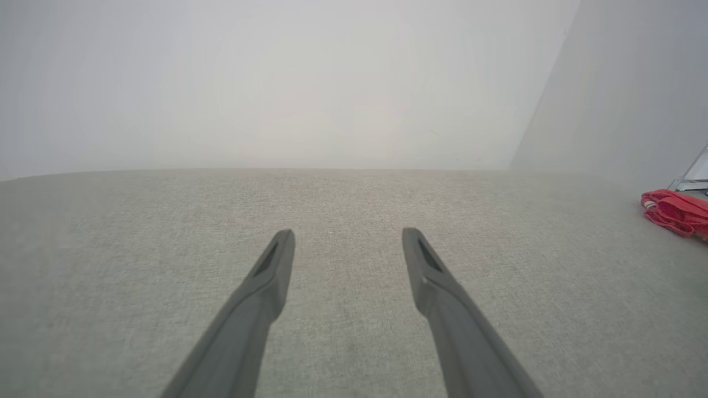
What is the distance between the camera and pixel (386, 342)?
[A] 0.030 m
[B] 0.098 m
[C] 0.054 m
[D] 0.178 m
[D] 0.178 m
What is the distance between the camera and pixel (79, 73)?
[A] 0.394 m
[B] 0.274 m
[A] 0.394 m
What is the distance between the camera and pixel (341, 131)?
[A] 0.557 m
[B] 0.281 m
[A] 0.557 m
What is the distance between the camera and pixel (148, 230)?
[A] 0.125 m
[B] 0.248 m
[B] 0.248 m
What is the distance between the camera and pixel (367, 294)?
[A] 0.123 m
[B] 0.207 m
[B] 0.207 m
